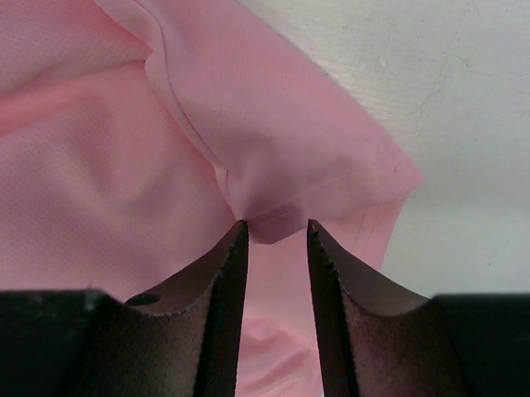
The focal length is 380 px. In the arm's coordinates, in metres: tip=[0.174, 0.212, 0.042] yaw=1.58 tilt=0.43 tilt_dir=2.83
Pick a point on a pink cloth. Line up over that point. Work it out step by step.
Pink cloth: pixel (144, 116)
Going straight down, the gripper lands at: (275, 209)
Offset right in the image: about -0.049 m
Offset up in the image: about 0.040 m
Image right, in the arm's axes = (cos(yaw), sin(yaw)) = (cos(1.58), sin(1.58)) = (-0.009, 1.000)
Image up, in the arm's axes = (-sin(yaw), cos(yaw)) = (-1.000, -0.009)
Move = offset right * image right + offset up * image up = -0.049 * (-0.009, 1.000) + 0.040 * (-1.000, -0.009) = (-0.040, -0.049) m
New position = tip + move = (0.174, 0.212) + (-0.040, -0.049) = (0.134, 0.163) m
Length of the move = sqrt((-0.040)^2 + (-0.049)^2) = 0.063 m
Already lined up (within 0.02 m)? 0.063 >= 0.02, so no
